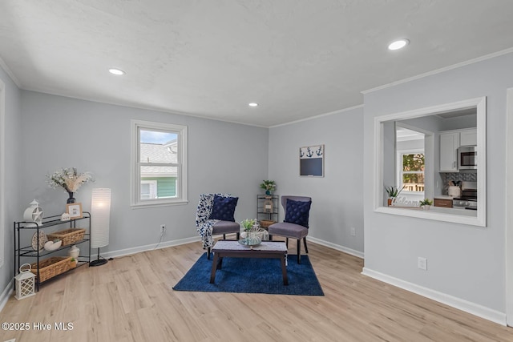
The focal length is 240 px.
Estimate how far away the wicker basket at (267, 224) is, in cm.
531.6
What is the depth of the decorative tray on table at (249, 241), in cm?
311.1
